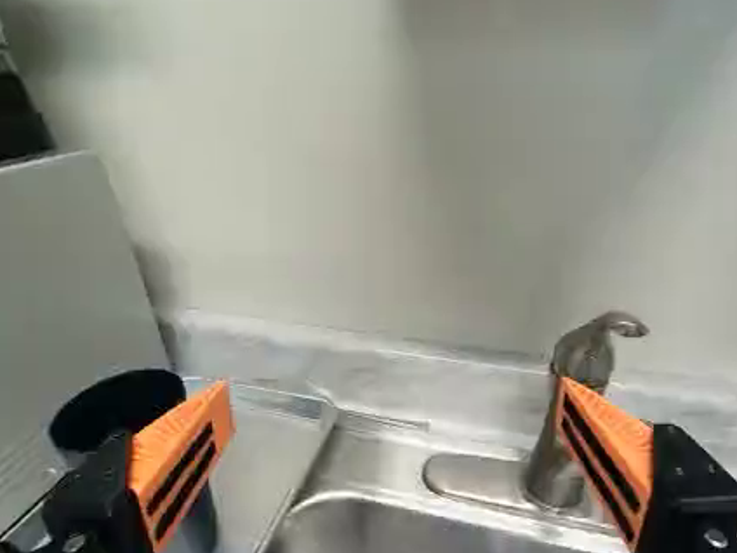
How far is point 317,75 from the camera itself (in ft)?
1.325

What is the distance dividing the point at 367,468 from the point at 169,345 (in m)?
0.326

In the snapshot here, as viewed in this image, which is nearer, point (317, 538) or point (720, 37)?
point (720, 37)

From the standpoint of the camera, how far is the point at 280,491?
41.8 centimetres

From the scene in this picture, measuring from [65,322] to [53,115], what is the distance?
269 millimetres

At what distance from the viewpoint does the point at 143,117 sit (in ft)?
1.566

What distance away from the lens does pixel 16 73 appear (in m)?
0.402

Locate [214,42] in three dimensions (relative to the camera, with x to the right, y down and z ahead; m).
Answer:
(-0.148, -0.226, 0.419)

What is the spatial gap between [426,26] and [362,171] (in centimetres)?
13.9

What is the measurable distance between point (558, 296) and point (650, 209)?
117mm

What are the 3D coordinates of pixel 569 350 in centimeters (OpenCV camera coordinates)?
(16.4, 6.1, 32.6)

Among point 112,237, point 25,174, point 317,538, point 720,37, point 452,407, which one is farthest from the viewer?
point 452,407

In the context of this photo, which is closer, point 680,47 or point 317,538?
point 680,47

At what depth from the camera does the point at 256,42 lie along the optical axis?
1.337 feet

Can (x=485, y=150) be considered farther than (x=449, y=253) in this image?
No

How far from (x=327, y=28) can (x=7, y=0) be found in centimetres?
36.4

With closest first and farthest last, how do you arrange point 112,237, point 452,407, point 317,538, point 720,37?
point 720,37
point 317,538
point 112,237
point 452,407

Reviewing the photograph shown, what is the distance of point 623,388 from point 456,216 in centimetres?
25.8

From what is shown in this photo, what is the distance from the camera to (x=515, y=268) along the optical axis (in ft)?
1.397

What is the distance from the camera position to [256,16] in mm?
397

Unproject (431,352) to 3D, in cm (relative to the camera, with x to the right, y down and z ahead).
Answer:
(7.5, 9.1, 48.3)

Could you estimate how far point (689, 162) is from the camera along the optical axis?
342 millimetres

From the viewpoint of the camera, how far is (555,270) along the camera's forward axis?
0.414 m
